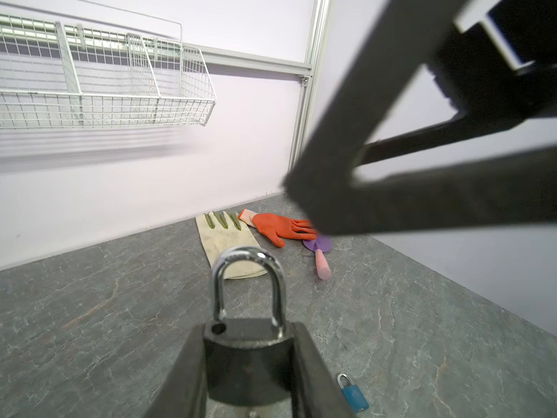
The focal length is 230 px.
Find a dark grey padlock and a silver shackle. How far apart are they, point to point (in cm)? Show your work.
Dark grey padlock: pixel (248, 344), depth ≈ 7.7 cm
Silver shackle: pixel (234, 254), depth ≈ 9.0 cm
Difference in the image plane ≈ 2.6 cm
Depth difference = 9.0 − 7.7 = 1.3 cm
Straight-line distance = √(difference in the image plane² + depth difference²) = √(2.6² + 1.3²) = 2.9 cm
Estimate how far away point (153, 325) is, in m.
0.374
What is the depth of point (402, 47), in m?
0.036
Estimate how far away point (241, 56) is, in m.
0.588
